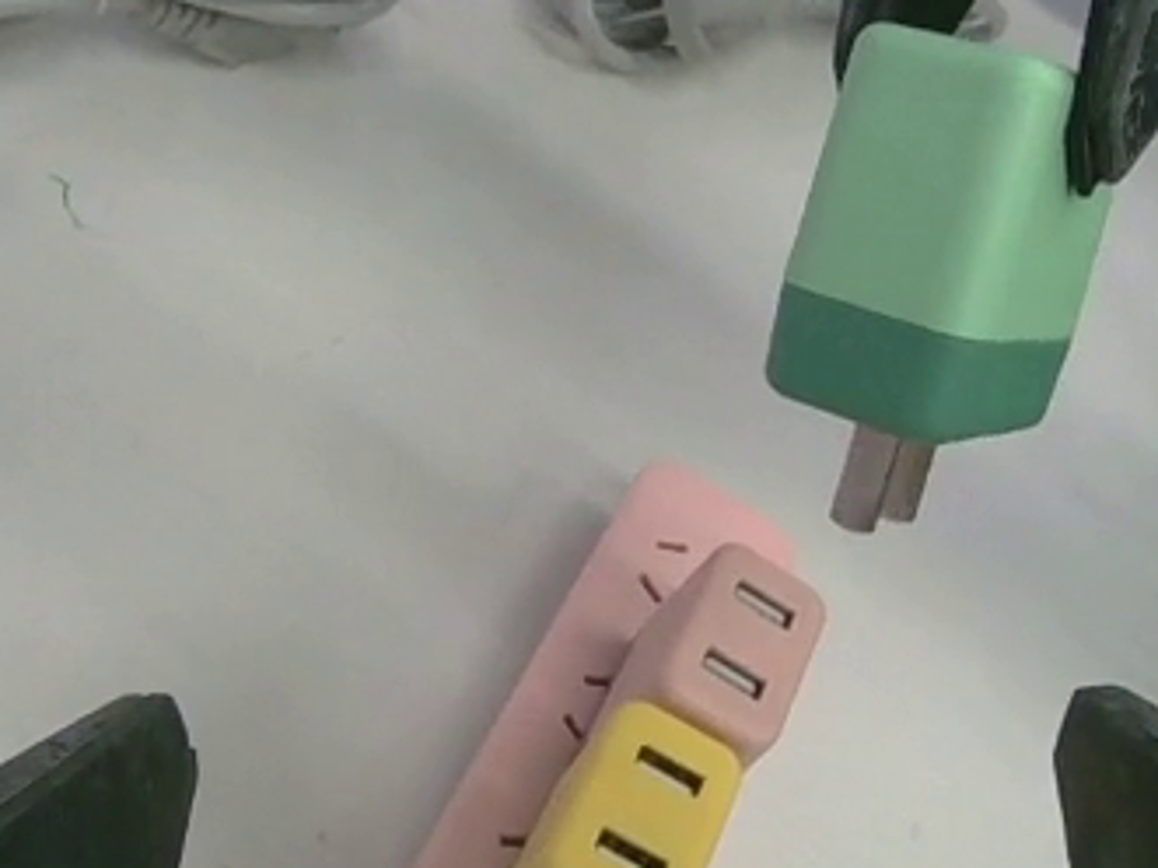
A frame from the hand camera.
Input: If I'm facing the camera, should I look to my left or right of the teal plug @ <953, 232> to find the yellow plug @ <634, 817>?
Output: Right
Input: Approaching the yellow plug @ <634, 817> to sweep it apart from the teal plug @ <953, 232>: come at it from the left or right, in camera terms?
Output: Right
